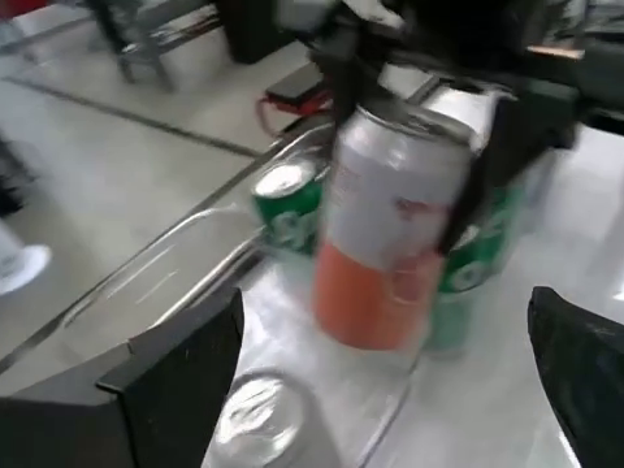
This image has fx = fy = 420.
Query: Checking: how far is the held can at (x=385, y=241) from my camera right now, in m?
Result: It's about 0.188 metres away.
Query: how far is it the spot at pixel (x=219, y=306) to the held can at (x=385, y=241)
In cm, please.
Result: Straight line: 10.8 centimetres.
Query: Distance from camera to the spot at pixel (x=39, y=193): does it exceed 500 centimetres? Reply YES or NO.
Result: NO.
